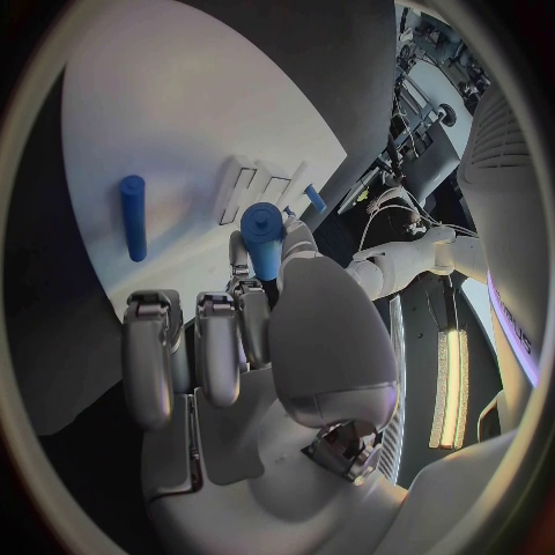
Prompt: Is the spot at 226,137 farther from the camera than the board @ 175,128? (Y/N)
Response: Y

